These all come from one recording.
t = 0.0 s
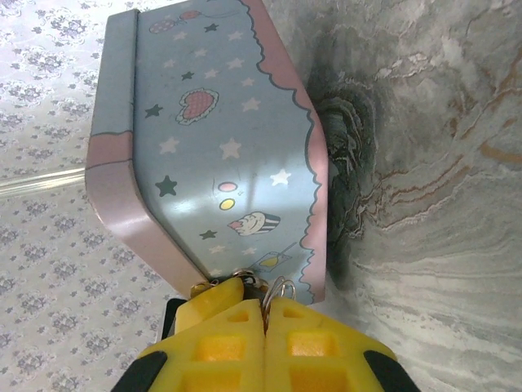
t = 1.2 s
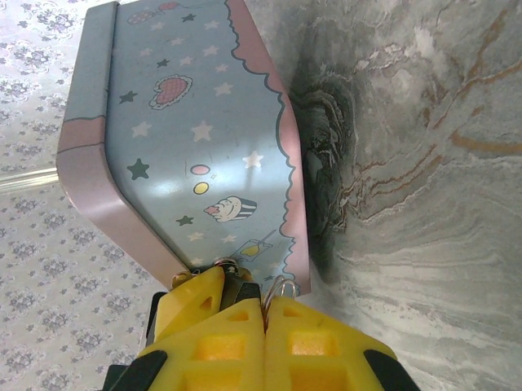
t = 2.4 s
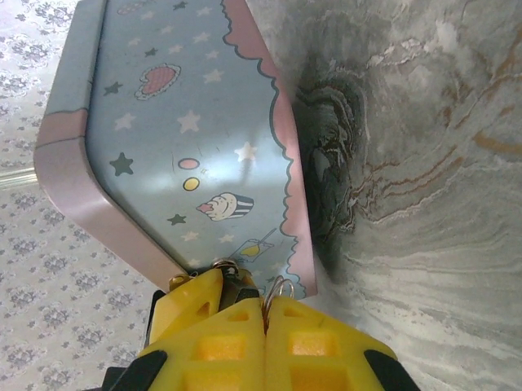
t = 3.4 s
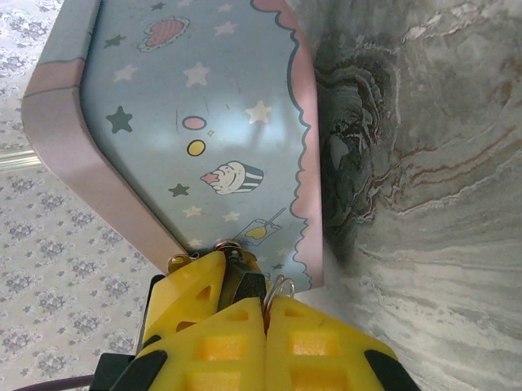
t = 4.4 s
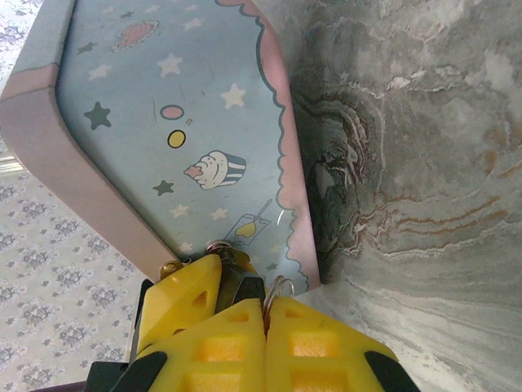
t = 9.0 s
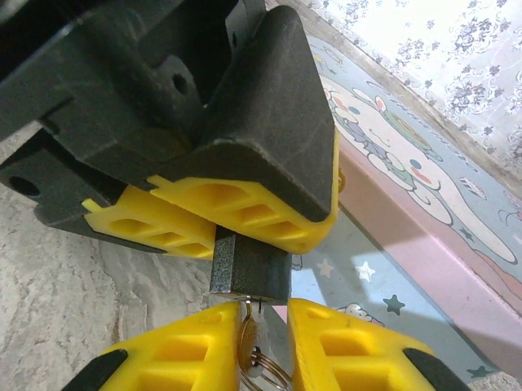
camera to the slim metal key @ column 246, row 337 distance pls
0.085 m.
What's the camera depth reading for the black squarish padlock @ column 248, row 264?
0.086 m.
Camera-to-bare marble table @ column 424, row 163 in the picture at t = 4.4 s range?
0.095 m.
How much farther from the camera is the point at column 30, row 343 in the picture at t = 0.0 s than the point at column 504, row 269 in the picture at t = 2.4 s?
0.562 m.
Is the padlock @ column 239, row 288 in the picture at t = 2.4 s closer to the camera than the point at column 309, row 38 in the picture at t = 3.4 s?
Yes.
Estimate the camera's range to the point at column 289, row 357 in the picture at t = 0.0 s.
0.062 m.
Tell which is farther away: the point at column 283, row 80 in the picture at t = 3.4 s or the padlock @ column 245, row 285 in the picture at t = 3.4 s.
The padlock @ column 245, row 285 in the picture at t = 3.4 s.
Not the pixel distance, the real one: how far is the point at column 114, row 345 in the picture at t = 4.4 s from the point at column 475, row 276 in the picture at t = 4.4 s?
0.702 m.
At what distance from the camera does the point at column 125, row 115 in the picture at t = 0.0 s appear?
0.098 m.
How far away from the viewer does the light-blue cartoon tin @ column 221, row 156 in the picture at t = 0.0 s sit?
0.089 m.
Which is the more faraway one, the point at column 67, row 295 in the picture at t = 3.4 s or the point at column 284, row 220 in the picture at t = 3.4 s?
The point at column 67, row 295 in the picture at t = 3.4 s.
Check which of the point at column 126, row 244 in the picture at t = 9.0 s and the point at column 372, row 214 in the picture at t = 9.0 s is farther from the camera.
The point at column 372, row 214 in the picture at t = 9.0 s.
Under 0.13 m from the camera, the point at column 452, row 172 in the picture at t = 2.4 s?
Yes.
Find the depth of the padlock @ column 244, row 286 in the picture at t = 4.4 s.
0.116 m.
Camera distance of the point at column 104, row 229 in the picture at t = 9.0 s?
0.075 m.
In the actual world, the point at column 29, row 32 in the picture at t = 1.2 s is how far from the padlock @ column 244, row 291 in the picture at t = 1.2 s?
0.599 m.
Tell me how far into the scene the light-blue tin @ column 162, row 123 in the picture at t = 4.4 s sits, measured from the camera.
0.090 m.
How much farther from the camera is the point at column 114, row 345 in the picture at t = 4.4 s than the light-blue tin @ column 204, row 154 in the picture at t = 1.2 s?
0.520 m.
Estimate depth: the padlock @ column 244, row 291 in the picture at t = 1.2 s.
0.134 m.
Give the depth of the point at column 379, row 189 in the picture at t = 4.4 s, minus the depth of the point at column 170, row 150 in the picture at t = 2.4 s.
0.026 m.
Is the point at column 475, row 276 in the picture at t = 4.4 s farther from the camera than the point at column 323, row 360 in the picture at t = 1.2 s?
Yes.
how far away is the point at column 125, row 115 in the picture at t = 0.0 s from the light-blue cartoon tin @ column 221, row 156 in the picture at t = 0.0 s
0.035 m.
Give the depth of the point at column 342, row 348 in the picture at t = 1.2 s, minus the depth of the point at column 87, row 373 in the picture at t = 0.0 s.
-0.559 m.
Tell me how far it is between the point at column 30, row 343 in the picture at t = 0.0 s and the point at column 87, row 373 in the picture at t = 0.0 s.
0.136 m.
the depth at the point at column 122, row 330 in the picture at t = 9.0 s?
0.124 m.
